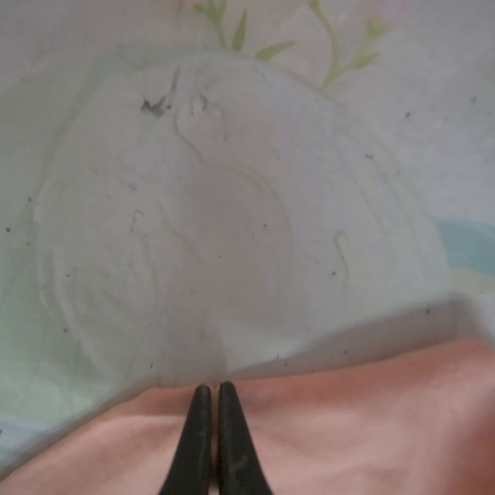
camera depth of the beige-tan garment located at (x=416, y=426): 10 cm
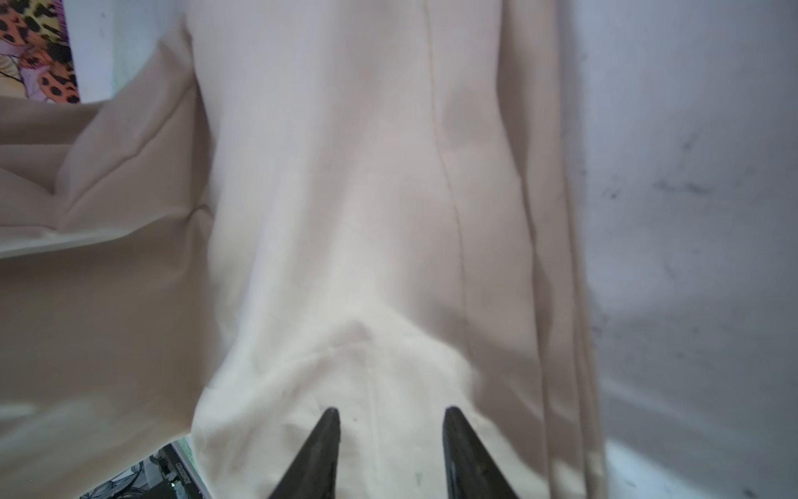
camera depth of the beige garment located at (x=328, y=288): 12 cm
